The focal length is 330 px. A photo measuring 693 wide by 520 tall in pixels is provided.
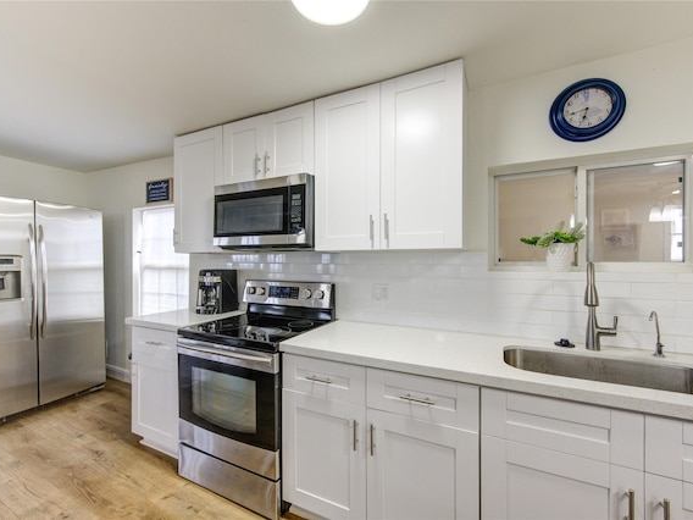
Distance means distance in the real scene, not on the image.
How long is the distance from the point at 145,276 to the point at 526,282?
347 cm

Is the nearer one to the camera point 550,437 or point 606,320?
point 550,437

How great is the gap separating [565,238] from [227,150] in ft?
6.91

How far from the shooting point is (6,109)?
212 cm

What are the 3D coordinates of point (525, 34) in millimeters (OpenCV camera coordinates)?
(769, -971, 1459)

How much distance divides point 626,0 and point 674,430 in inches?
59.5

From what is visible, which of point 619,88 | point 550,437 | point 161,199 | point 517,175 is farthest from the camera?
point 161,199

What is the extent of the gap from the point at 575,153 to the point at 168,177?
3.25m

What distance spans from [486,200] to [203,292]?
2.06 m

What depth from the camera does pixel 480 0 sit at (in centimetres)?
126

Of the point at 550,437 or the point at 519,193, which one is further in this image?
the point at 519,193

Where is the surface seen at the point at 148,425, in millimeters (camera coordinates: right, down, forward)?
(-1321, 1100, 2204)

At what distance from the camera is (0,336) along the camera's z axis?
2573 mm

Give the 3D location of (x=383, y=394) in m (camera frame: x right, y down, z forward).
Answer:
(0.16, 0.59, 1.47)

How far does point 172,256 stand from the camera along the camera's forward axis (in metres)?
3.27

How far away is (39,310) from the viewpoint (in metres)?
2.77

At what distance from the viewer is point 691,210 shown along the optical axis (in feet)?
5.25

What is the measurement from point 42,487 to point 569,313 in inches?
122

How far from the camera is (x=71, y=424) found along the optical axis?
2650mm

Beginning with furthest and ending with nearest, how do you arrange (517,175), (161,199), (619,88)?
1. (161,199)
2. (517,175)
3. (619,88)

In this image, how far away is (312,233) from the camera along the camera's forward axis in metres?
2.01

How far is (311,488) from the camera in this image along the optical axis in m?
1.63
